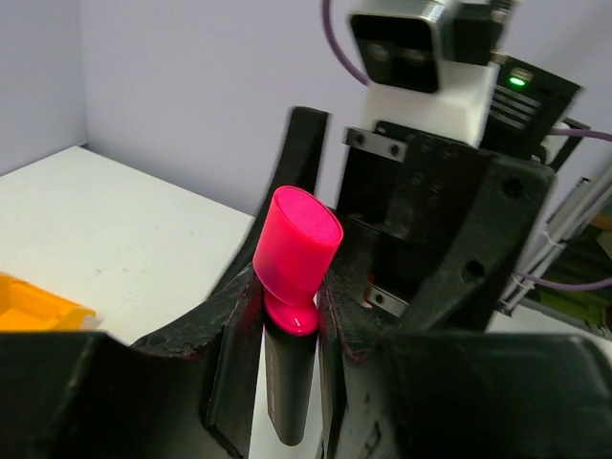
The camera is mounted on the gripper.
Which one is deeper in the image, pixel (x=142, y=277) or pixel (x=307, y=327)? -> pixel (x=142, y=277)
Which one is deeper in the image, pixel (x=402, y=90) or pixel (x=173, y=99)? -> pixel (x=173, y=99)
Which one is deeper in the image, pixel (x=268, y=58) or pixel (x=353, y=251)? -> pixel (x=268, y=58)
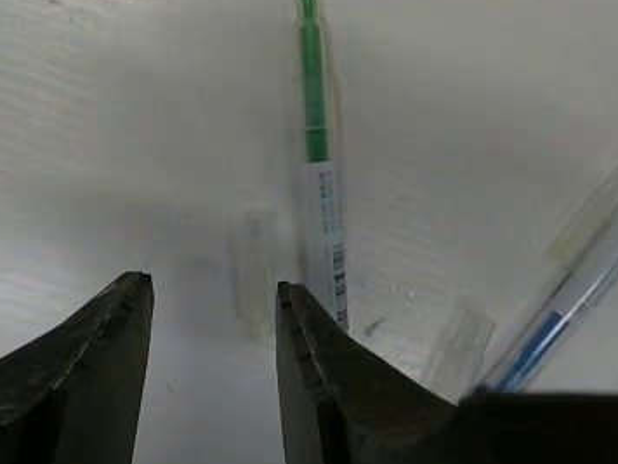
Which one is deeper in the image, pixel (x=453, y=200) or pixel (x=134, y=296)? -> pixel (x=453, y=200)
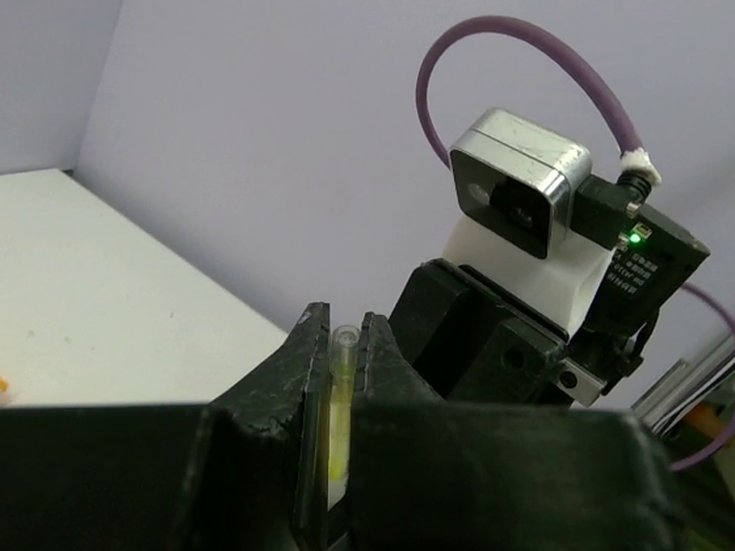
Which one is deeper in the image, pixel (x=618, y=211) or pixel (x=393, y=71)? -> pixel (x=393, y=71)
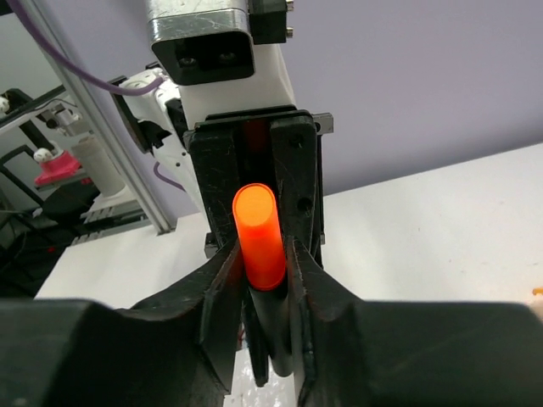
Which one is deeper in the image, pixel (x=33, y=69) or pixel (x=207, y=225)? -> pixel (x=33, y=69)
